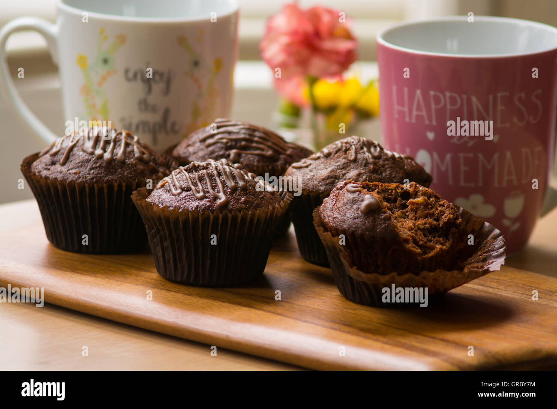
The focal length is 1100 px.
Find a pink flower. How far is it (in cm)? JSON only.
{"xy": [308, 42], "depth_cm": 70.1}
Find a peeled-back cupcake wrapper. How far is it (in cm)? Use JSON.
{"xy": [425, 279], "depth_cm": 49.0}
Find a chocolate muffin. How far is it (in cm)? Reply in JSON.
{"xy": [402, 240], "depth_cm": 49.0}
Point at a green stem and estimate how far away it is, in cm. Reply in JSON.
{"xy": [313, 108], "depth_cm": 74.7}
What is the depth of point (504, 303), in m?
0.506
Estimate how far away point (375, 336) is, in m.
0.471
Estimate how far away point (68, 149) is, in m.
0.560
